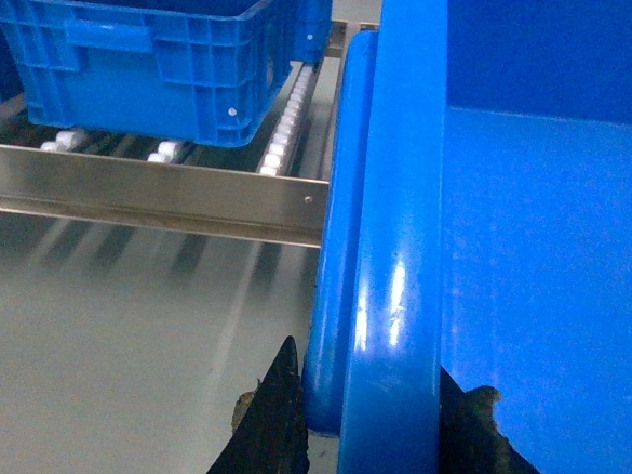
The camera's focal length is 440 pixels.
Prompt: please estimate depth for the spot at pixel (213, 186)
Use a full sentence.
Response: From the viewpoint of this photo, the spot at pixel (213, 186) is 545 mm away.

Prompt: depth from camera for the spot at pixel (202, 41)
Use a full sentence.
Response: The spot at pixel (202, 41) appears at a camera distance of 517 mm.

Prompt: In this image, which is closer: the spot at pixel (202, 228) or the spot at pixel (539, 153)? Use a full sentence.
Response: Comparing how far the spot at pixel (202, 228) and the spot at pixel (539, 153) are from the camera, the nearer is the spot at pixel (539, 153).

